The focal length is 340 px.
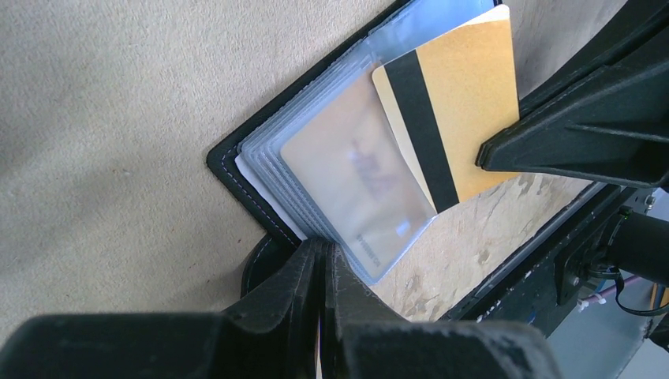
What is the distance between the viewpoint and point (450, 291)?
0.242 m

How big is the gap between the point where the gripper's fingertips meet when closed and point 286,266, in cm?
4.1

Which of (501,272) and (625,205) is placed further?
(625,205)

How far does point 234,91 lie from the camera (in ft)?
0.383

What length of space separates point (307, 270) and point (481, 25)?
0.346 ft

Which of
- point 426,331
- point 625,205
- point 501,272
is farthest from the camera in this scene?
point 625,205

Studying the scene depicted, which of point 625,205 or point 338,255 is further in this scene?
point 625,205

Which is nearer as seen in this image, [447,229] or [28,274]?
[28,274]

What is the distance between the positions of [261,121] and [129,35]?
4.6cm

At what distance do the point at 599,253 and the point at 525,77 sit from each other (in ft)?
0.804

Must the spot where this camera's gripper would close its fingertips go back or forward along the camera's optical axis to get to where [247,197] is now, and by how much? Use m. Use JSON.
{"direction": "back", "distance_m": 0.021}

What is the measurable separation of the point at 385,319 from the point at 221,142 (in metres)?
0.082

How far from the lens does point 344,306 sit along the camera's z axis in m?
0.078

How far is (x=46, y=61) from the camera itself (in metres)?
0.088

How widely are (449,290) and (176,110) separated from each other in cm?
20.9

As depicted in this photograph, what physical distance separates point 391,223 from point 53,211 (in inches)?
4.84

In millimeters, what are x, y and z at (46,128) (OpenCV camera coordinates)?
(-81, -18, 92)

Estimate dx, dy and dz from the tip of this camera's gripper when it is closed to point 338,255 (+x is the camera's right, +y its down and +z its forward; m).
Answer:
(0.008, -0.002, -0.028)

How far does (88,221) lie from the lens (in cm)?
10.4

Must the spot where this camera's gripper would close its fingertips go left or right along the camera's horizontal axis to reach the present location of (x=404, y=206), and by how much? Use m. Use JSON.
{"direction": "right", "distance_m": 0.038}

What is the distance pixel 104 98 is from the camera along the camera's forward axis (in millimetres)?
97

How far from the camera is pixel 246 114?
4.78 inches

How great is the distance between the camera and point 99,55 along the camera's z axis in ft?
0.307

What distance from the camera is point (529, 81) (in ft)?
0.704

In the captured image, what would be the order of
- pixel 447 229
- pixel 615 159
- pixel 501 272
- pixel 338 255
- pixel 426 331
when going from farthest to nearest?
pixel 501 272 > pixel 447 229 > pixel 615 159 > pixel 338 255 > pixel 426 331

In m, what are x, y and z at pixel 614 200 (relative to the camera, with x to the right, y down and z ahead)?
(0.297, 0.009, 0.362)

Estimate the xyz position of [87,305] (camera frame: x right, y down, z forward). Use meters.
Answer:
(-0.084, 0.038, 0.112)
